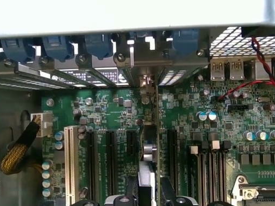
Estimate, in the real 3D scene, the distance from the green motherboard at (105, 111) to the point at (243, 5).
17 cm or so.
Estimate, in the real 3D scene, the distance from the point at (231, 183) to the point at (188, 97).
10 cm or so.
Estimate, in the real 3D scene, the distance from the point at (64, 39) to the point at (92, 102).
13 cm or so.
